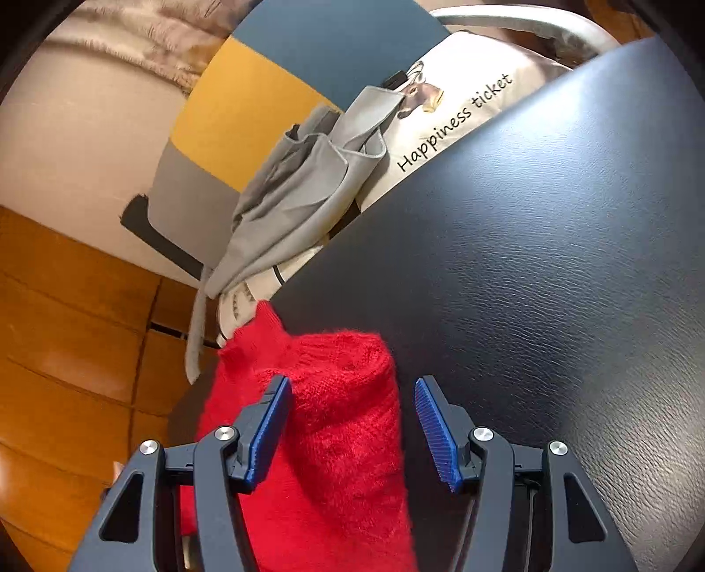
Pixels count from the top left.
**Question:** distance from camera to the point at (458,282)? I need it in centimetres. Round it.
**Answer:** 15 cm

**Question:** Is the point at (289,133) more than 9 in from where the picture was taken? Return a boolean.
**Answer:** true

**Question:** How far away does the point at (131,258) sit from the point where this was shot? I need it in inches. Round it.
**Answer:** 46 in

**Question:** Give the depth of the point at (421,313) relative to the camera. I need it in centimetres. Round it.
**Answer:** 17 cm

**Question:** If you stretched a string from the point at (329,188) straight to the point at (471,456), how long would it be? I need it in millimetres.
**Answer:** 503 mm

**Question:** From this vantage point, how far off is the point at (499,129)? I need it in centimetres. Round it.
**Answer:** 16 cm

